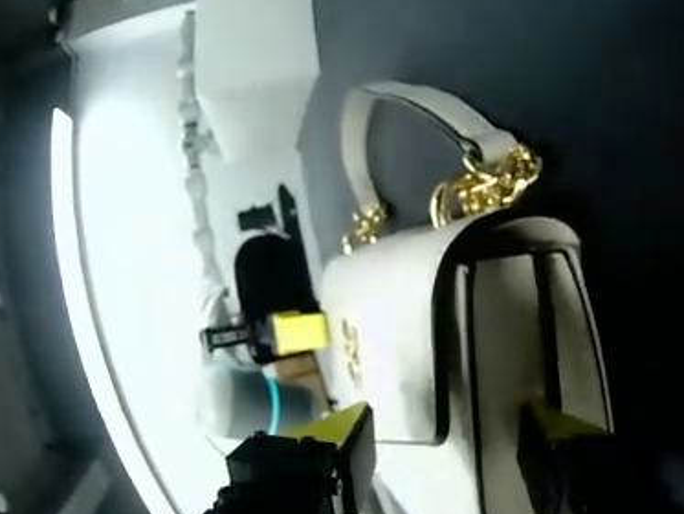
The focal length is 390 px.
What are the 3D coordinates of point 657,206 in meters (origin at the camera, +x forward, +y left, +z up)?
(0.068, -0.072, 0.012)

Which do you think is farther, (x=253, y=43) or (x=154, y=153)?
(x=154, y=153)

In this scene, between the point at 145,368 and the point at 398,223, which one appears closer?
the point at 398,223

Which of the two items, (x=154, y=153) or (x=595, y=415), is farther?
(x=154, y=153)

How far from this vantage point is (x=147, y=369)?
8.198 feet

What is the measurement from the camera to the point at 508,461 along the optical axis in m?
0.091

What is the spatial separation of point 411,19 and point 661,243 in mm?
165

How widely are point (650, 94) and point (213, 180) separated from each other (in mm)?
2218

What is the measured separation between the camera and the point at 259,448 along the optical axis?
0.276ft

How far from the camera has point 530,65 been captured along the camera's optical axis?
0.101 m

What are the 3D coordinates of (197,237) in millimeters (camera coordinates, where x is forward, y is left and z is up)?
(1951, 769, 99)

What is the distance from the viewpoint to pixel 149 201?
254.2 cm

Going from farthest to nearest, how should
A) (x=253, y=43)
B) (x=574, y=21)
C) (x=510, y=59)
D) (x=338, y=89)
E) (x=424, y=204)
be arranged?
(x=253, y=43) > (x=338, y=89) > (x=424, y=204) > (x=510, y=59) > (x=574, y=21)

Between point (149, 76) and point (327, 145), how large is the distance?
9.550ft

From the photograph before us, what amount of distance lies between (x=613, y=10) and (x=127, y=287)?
2.942 metres

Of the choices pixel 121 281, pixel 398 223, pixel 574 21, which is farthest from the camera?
pixel 121 281

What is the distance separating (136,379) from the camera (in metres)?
2.483

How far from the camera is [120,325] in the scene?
2.481 metres

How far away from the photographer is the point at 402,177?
0.225 m

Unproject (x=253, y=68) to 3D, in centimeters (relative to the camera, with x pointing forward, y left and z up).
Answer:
(40.0, 11.0, 20.8)

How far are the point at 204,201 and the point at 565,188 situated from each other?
80.83 inches

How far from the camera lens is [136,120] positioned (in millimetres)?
2534

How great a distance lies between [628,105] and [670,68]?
16 mm
